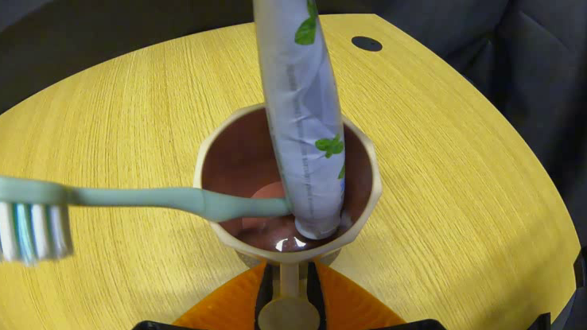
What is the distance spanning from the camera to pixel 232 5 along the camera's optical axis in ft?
1.35

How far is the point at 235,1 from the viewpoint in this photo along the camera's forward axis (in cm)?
40.3

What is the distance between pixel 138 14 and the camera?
1.122ft

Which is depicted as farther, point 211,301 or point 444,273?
point 444,273

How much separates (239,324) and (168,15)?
55.3 centimetres

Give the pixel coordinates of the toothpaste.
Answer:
(298,87)

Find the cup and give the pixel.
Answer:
[287,191]

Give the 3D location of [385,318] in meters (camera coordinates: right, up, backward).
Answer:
(0.038, -0.071, -0.081)

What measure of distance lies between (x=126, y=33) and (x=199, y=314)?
0.55 metres

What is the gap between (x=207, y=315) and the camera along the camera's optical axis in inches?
3.25

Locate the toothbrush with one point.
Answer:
[104, 199]

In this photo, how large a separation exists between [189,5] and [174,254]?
1.613 feet

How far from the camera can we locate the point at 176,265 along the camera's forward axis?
0.20 metres

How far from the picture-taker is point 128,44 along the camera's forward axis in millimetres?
388

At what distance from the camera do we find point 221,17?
43.0 centimetres

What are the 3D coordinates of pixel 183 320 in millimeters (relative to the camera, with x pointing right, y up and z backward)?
(-44, -71, -76)

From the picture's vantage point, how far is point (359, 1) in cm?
48.5

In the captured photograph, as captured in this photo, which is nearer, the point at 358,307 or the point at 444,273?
the point at 358,307
